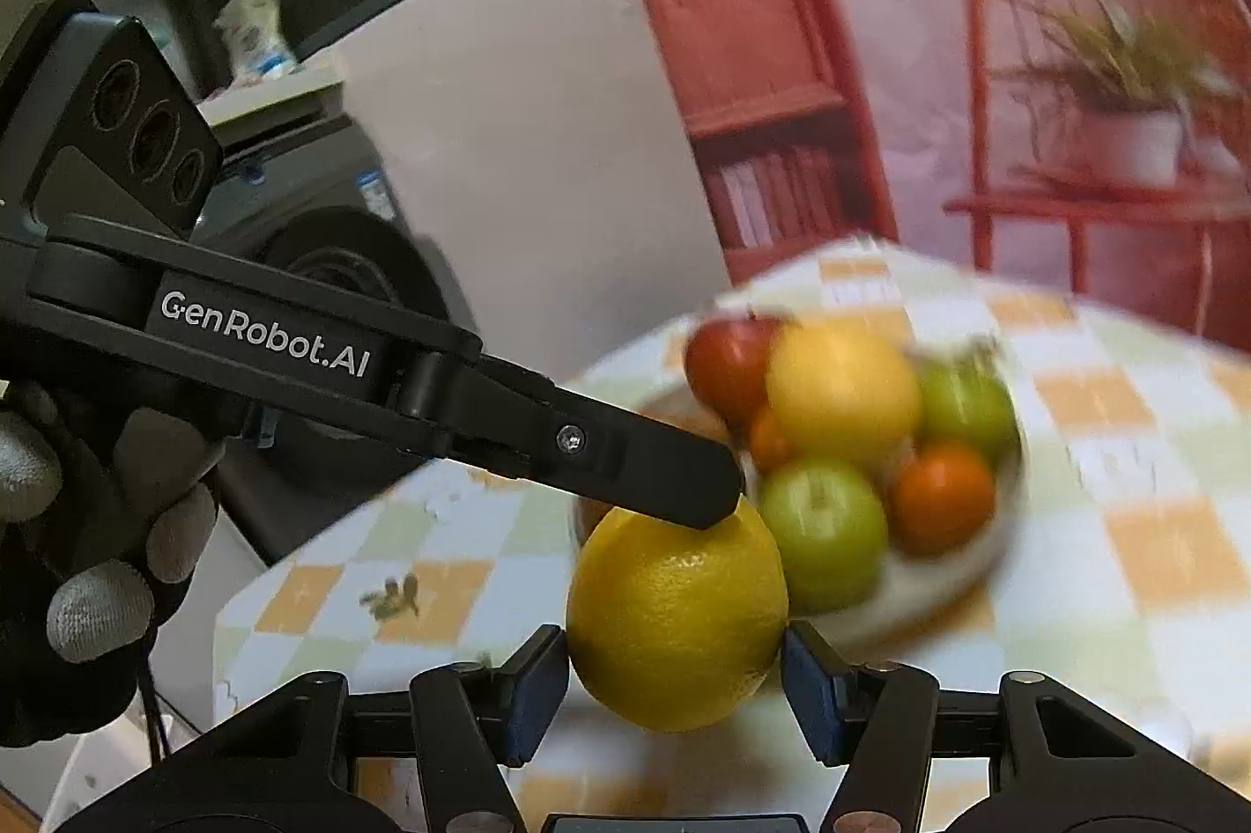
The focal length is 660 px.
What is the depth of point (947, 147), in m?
0.624
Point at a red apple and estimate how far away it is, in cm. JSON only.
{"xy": [727, 352], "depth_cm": 29.9}
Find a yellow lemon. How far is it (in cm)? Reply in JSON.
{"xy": [677, 615], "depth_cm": 12.3}
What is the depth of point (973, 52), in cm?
54.4
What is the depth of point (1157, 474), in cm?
23.2
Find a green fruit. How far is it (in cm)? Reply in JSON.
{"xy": [825, 516], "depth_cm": 21.5}
